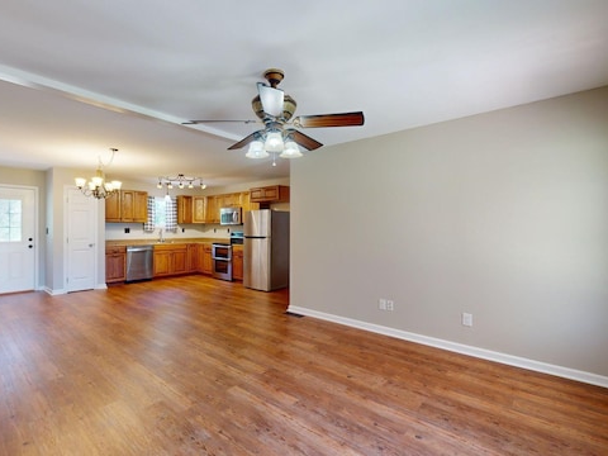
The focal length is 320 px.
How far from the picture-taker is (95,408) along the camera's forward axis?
2202 mm

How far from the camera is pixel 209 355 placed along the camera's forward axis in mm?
3165

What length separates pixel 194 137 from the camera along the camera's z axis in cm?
390

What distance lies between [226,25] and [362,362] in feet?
9.65

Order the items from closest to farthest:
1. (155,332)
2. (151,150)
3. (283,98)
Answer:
(283,98) → (155,332) → (151,150)

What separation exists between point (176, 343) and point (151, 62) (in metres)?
2.75

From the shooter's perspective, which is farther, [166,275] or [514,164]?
[166,275]

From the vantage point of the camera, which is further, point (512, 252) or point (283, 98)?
point (512, 252)

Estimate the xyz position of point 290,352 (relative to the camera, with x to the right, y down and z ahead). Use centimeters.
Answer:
(-15, 128, 329)

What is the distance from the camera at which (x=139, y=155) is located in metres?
4.77

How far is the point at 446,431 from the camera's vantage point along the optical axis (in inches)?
83.0

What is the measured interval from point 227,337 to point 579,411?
3114 mm

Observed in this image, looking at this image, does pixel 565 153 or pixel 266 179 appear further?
pixel 266 179

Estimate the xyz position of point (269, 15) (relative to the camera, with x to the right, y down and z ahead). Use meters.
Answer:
(-0.20, -1.16, 1.74)

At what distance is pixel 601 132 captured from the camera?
277cm

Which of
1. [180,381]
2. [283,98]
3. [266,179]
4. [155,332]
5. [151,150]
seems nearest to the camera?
[283,98]

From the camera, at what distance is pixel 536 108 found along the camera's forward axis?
9.90ft

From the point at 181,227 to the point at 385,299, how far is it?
6527 millimetres

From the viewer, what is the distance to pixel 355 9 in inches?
67.6

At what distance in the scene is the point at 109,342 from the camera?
11.2 ft

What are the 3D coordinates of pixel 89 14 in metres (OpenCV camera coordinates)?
(-1.17, -1.16, 1.67)

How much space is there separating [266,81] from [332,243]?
8.08ft

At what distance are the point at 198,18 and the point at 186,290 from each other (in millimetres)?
5421
